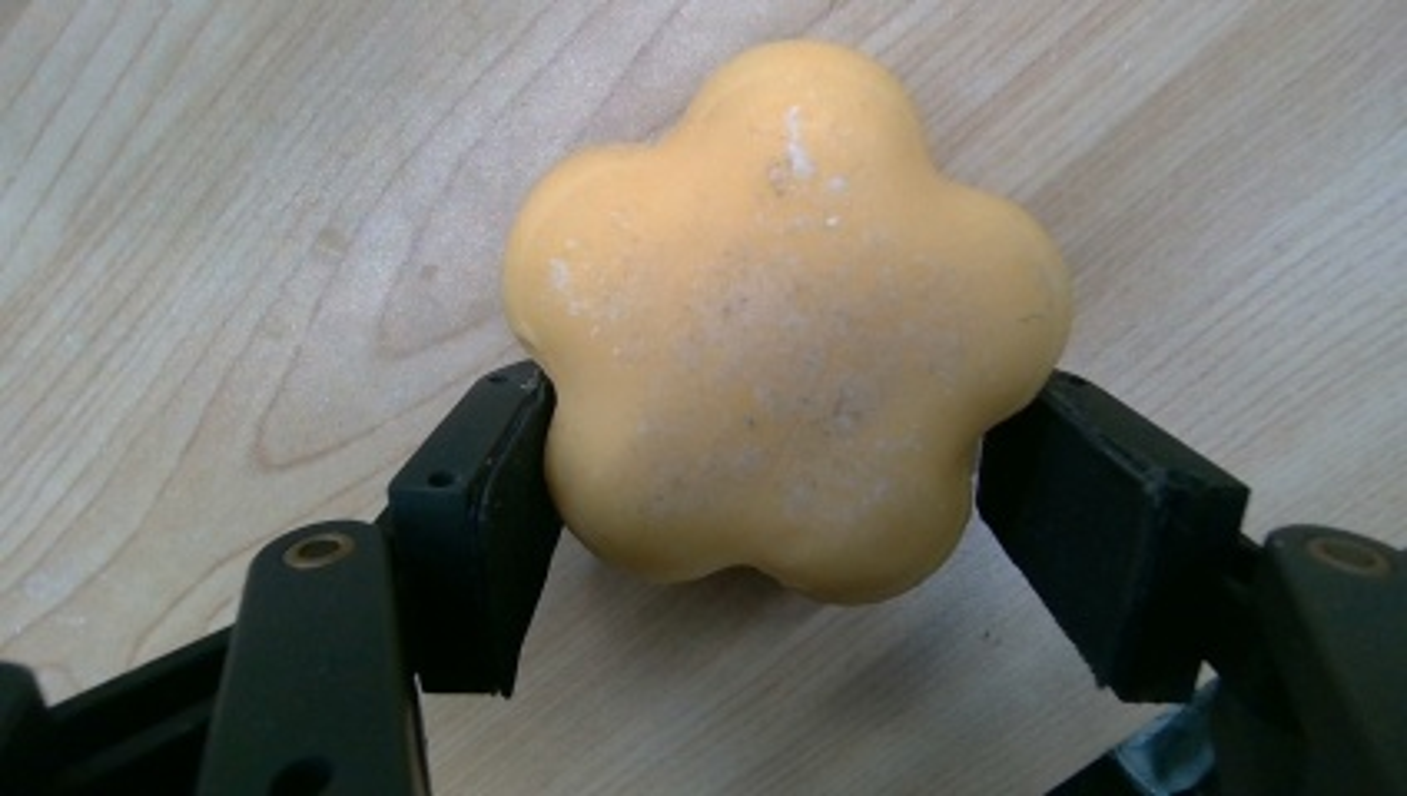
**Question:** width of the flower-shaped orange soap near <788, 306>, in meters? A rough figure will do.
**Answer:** Approximately 0.05 meters.

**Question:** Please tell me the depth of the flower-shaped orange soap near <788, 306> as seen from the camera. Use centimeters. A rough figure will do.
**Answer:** Approximately 6 centimeters.

